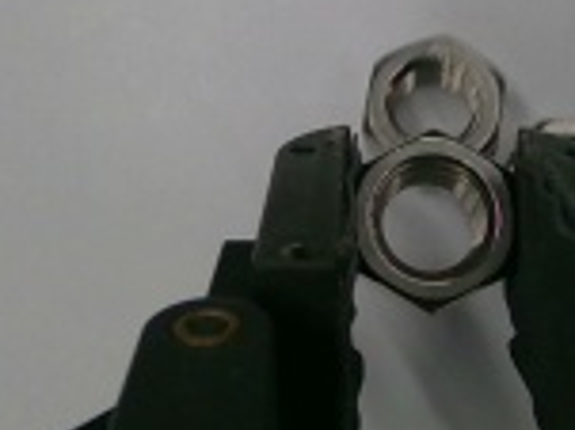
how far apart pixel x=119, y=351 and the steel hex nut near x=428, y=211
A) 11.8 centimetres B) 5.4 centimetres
B)
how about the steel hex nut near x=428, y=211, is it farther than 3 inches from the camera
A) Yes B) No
A)
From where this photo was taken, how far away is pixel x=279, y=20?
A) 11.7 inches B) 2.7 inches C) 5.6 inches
C)
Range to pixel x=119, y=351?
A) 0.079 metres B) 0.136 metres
B)
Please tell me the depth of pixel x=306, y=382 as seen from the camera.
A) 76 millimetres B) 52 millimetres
A)
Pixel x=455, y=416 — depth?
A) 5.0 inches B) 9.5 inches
A)
